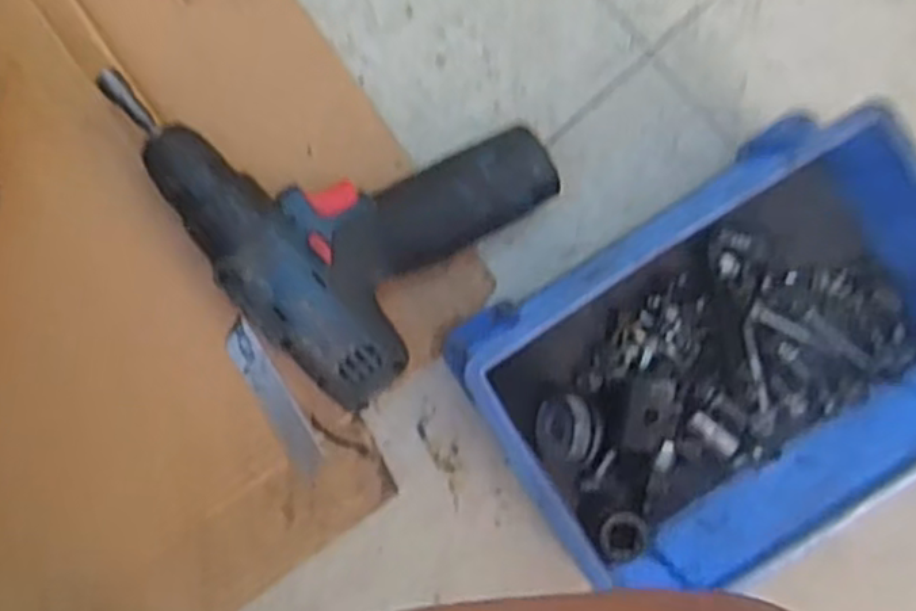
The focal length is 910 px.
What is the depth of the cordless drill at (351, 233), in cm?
49.5
